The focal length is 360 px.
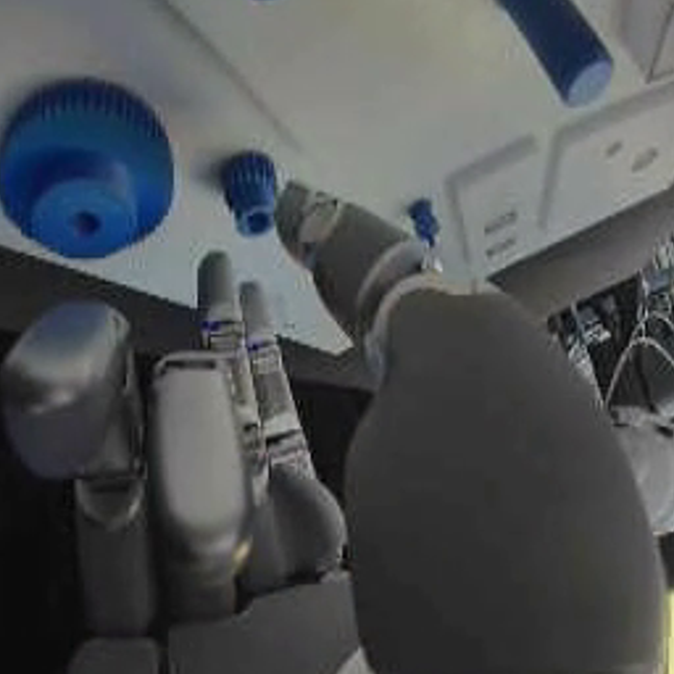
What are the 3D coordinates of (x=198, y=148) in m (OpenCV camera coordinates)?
(-0.051, -0.056, 0.119)

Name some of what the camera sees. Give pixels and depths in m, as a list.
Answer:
- blue gear (82,169): 0.085 m
- smaller blue cog (251,188): 0.125 m

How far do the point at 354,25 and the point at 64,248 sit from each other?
0.11m

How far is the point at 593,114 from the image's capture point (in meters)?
0.15

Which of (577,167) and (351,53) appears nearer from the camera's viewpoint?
(351,53)

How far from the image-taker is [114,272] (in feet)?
0.52

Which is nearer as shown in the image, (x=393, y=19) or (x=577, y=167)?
(x=393, y=19)

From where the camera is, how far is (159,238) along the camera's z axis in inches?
5.93

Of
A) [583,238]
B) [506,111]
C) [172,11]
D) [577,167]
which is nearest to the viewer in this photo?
[172,11]

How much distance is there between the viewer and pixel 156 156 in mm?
103

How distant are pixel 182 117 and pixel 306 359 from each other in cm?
30.5

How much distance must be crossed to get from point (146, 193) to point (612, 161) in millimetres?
262

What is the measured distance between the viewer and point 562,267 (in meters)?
0.37

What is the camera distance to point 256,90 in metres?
0.10

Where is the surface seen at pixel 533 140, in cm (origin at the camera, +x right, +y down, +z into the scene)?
(10.3, -8.6, 16.2)

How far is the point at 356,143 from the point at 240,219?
5.3cm

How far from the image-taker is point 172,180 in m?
0.11

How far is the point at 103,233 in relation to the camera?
104mm
